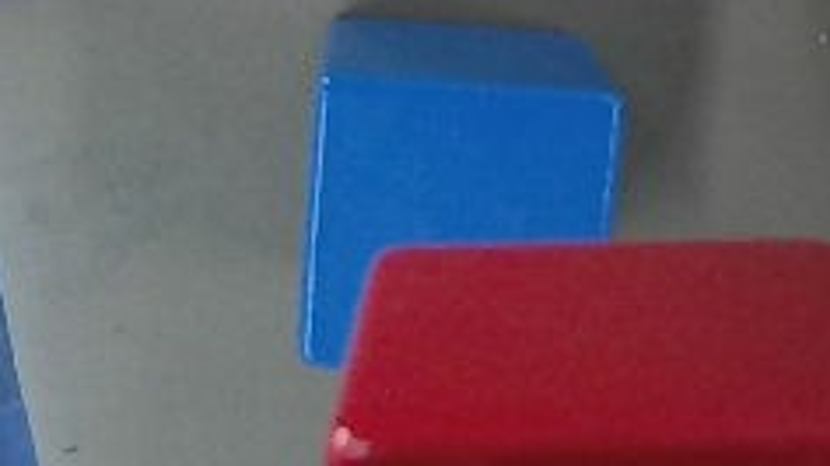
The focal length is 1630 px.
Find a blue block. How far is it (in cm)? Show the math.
Position in the image: (464, 134)
Edges: (311, 190), (611, 210)
Size in the image = √((611 - 311)² + (210 - 190)²) = 301 px
Physical size ≈ 4.8 cm
Depth = focal length × physical size / size in the image = 1630 × 4.8 / 301 = 26.0 cm
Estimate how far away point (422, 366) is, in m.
0.14
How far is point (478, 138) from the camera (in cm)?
26.0
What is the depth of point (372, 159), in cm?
25.9
